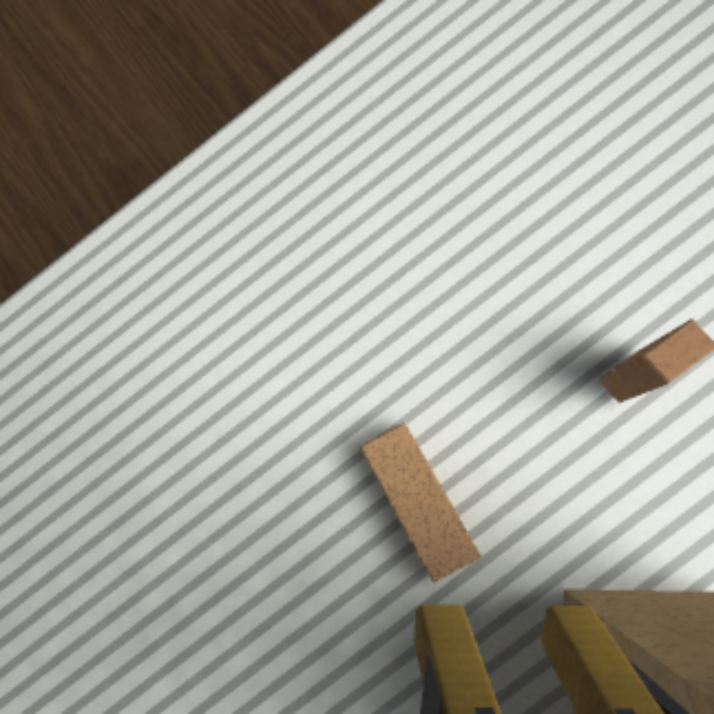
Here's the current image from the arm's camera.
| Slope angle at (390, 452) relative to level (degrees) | 0 |
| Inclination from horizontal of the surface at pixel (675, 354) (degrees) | 0 |
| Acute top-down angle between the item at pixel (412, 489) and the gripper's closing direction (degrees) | 61 |
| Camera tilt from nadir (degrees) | 14 |
